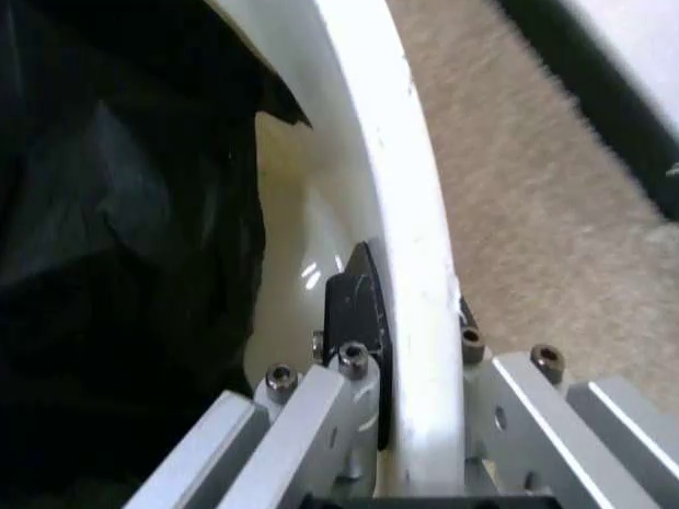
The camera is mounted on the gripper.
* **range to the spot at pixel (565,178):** 32.8 cm
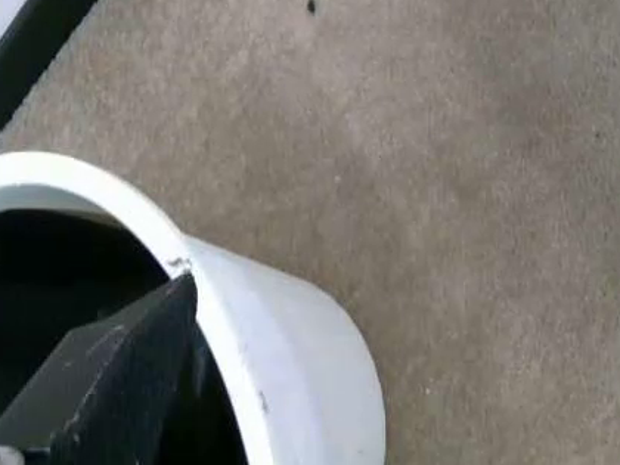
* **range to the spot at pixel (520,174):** 39.0 cm
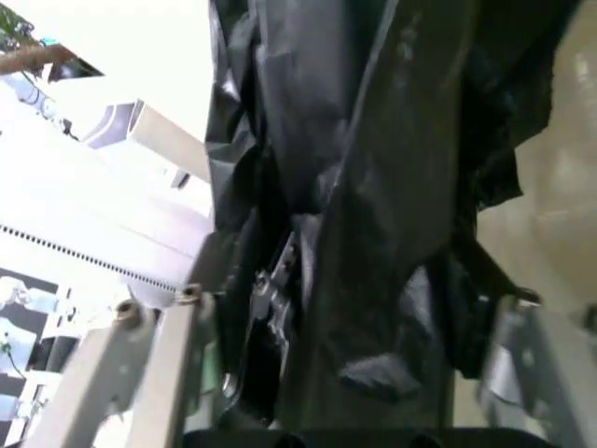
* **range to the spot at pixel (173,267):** 117.8 cm
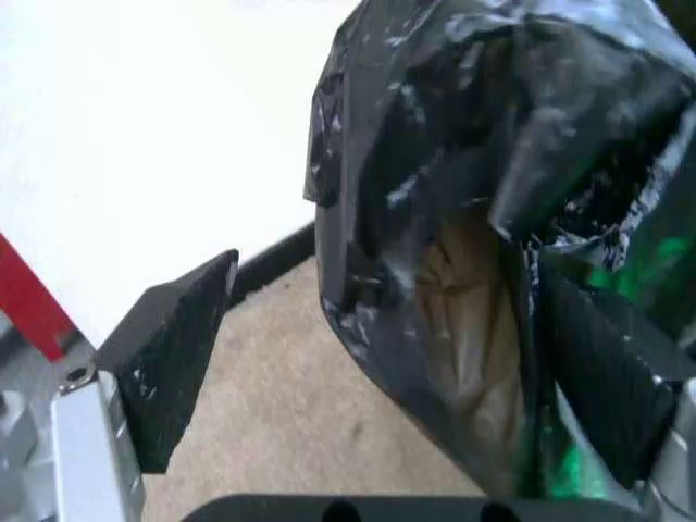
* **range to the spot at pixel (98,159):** 49.4 cm
